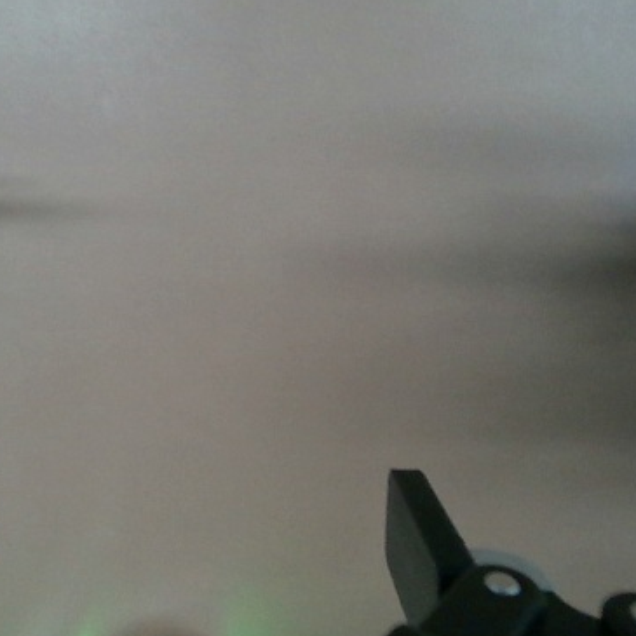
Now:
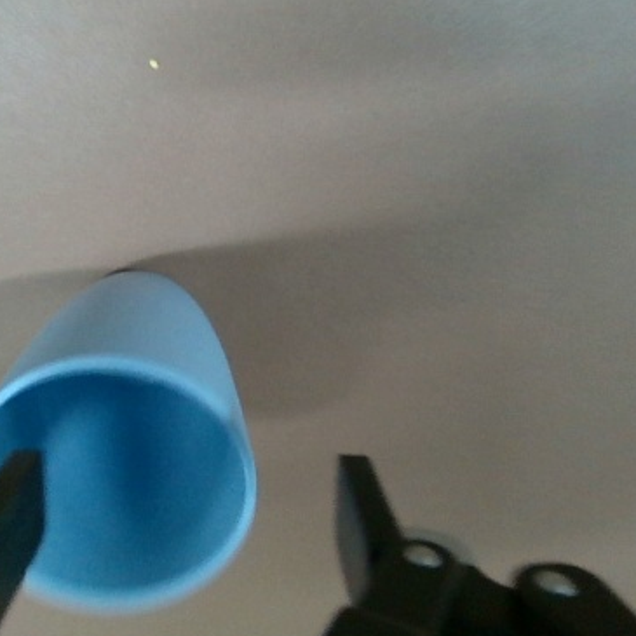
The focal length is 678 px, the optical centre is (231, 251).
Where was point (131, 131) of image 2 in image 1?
out of view
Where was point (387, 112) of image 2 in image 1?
[361, 6]
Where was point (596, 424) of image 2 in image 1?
[457, 212]
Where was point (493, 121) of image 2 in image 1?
[416, 20]
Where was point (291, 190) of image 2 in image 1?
[305, 40]
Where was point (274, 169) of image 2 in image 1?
[298, 27]
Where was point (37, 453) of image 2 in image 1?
on the gripper
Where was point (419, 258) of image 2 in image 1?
[367, 90]
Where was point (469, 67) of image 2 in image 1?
out of view
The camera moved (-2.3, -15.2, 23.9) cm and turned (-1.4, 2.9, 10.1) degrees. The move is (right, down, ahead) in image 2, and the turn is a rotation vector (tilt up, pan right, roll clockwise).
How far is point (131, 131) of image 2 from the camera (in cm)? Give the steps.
In image 1: out of view, so can't triangulate
Depth ~ 25.3 cm
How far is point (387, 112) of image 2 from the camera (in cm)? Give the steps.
In image 1: (361, 6)
Lens distortion: small
Corrected for the turn = (361, 6) rotated by (1.4, -2.9, -10.1) degrees = (281, -27)
Shift in y = -27 - 112 = -139 px
Pixels from centre = -27 - 251 = -278 px
Depth = (focal length * move down - pixels from centre * move ahead) / shift = (678 * (-15.2) - (-278) * 23.9) / (-139) = (-10305.6 - (-6644.2)) / (-139) = -3661.4 / (-139) = 26.3 cm
